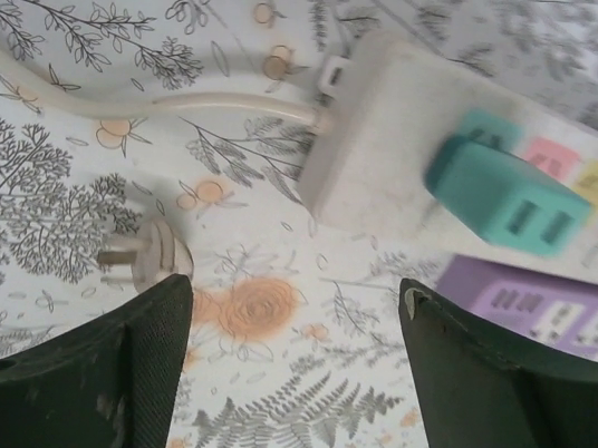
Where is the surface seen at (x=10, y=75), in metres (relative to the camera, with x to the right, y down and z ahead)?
(-0.099, -0.051, 0.148)

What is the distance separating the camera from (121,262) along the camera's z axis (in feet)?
0.607

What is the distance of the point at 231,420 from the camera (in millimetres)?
285

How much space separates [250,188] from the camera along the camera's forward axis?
20.1 cm

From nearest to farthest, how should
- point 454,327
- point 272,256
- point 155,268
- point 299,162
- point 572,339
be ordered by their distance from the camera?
1. point 454,327
2. point 155,268
3. point 299,162
4. point 272,256
5. point 572,339

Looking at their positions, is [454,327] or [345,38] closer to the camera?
[454,327]

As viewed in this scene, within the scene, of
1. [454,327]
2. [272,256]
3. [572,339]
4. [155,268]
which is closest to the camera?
[454,327]

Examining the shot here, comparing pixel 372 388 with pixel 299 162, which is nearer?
pixel 299 162

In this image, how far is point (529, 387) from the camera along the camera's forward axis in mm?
64

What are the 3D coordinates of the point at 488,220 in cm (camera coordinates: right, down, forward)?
(6.4, -0.1, 15.0)

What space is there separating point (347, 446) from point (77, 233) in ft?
0.896

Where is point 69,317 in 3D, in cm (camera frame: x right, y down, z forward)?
(-11.0, 4.5, 20.6)

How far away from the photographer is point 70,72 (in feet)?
0.506

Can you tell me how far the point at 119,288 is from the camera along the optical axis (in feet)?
0.678

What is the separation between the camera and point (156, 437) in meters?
0.112

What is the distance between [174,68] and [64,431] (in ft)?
0.437

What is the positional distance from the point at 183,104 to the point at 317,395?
8.59 inches

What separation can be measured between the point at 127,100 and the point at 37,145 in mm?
38

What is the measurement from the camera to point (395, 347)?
11.66 inches

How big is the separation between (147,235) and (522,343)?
144mm

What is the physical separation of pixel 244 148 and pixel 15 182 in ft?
0.301

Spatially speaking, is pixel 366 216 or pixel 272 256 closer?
pixel 366 216

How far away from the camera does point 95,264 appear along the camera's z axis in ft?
0.645
